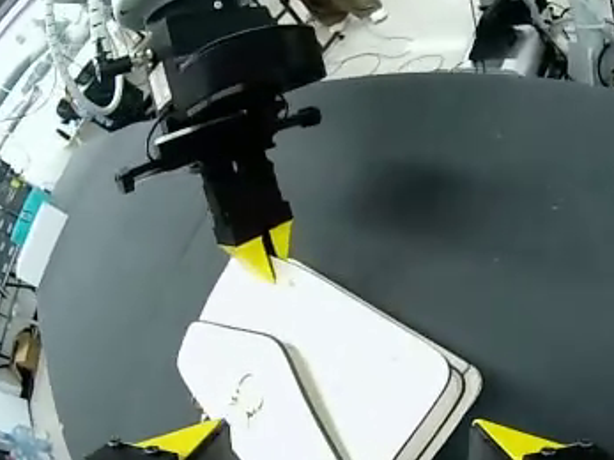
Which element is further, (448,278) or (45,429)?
(45,429)

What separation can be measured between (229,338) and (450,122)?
25.5 cm

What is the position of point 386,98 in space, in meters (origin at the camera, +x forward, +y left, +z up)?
(0.375, -0.080, 0.142)

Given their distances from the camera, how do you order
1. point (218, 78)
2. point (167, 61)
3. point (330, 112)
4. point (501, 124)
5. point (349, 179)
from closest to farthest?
point (218, 78), point (167, 61), point (501, 124), point (349, 179), point (330, 112)

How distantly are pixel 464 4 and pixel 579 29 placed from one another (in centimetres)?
134.1

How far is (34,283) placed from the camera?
3.993 ft

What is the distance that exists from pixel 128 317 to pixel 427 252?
442 mm

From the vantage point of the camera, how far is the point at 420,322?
0.235 m

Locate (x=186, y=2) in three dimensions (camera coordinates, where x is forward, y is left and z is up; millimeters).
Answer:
(196, 78, 145)

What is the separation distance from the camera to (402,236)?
0.911 feet

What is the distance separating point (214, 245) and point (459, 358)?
307mm

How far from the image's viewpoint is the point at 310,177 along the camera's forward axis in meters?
0.380

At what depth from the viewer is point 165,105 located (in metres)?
0.206

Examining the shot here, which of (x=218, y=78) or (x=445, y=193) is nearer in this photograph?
(x=218, y=78)

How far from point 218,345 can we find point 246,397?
0.159 feet

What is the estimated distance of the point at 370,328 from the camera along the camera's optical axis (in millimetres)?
191

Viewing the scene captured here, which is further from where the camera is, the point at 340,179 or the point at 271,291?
the point at 340,179

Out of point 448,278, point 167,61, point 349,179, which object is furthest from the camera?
point 349,179

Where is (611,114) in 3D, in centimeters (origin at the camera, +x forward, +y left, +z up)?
(21.4, -23.2, 10.6)

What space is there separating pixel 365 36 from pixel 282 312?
250.2cm

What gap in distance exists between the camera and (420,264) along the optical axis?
0.257m

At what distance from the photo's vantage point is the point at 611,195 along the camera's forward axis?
0.190m

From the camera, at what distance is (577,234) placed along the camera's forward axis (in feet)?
0.640
